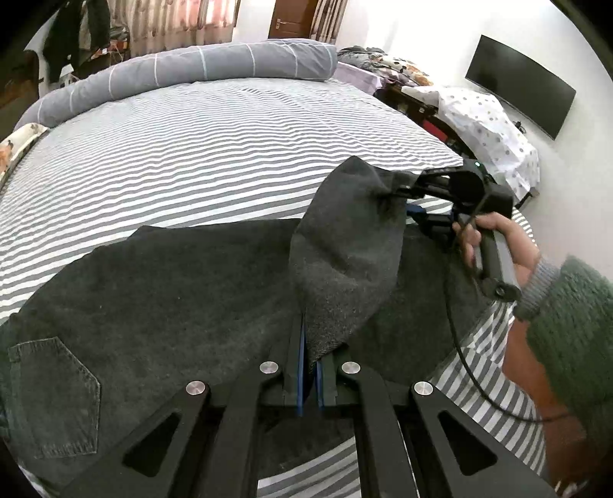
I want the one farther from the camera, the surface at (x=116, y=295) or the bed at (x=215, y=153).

The bed at (x=215, y=153), by depth.

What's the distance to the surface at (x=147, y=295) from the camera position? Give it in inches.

Its depth is about 6.8 in.

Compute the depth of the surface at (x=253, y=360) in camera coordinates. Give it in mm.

The camera is 173 mm from the surface at (x=253, y=360).

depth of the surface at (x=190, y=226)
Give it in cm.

About 22.3 cm.

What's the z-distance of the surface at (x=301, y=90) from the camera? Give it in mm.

Around 677 mm.

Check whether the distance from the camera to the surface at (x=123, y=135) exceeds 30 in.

No.

